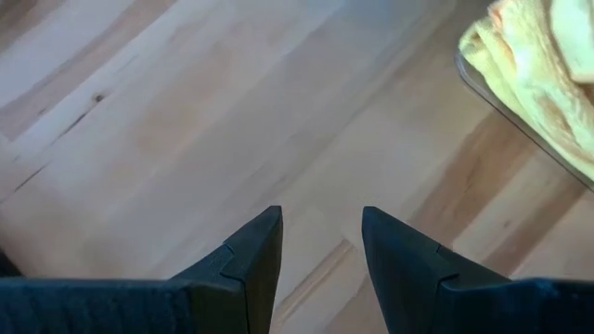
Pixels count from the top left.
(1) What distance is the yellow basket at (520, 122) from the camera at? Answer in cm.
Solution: 21.9 cm
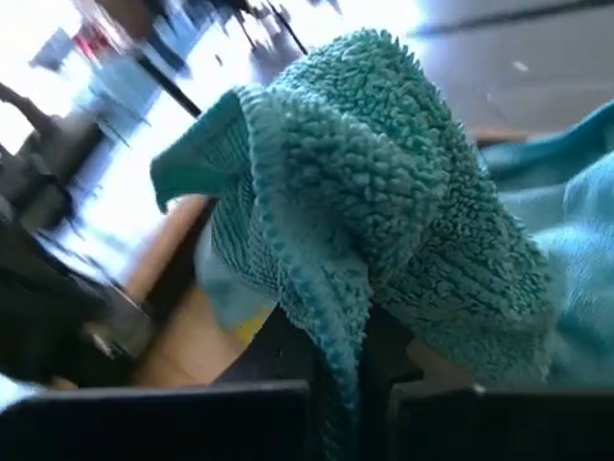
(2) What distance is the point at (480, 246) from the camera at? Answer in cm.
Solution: 11.3 cm
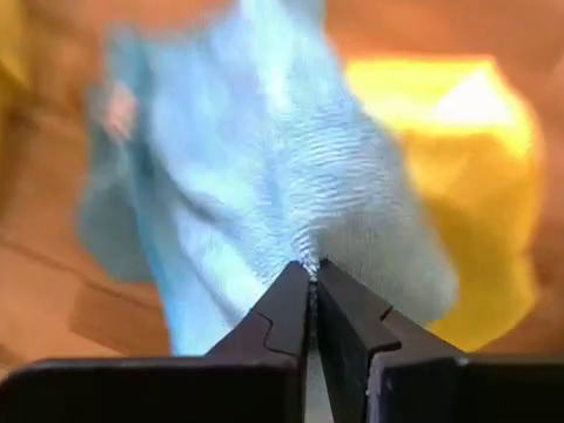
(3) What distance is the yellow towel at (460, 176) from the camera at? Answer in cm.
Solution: 15.2 cm
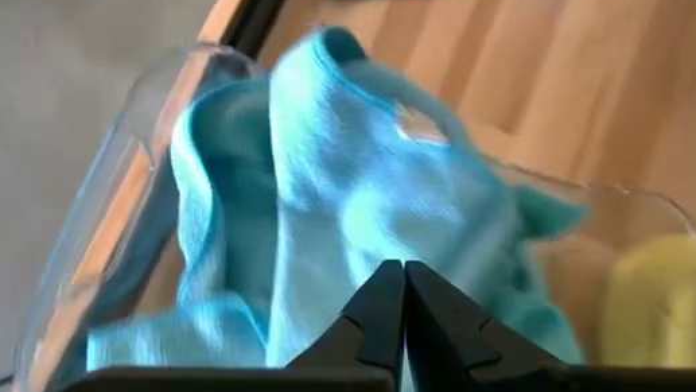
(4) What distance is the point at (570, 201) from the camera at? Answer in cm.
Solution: 27.9 cm
